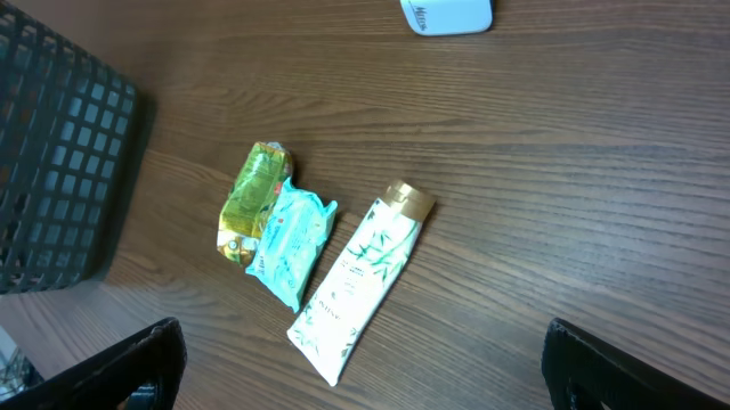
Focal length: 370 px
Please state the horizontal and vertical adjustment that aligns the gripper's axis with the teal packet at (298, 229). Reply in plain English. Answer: Shift 72 millimetres to the left and 124 millimetres down.
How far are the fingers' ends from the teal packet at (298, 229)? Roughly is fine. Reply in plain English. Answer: Looks like 321 millimetres.
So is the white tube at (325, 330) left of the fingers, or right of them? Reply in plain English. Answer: The answer is left.
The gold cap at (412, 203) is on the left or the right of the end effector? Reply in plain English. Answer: Hmm, right.
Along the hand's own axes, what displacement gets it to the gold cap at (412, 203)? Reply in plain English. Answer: Using the gripper's own axes, the move from the fingertips to the gold cap at (412, 203) is 44 millimetres to the right, 68 millimetres down and 233 millimetres forward.
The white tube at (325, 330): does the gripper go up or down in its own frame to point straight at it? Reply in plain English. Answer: To aim directly at the white tube at (325, 330), the end effector must shift, in its own frame, down.
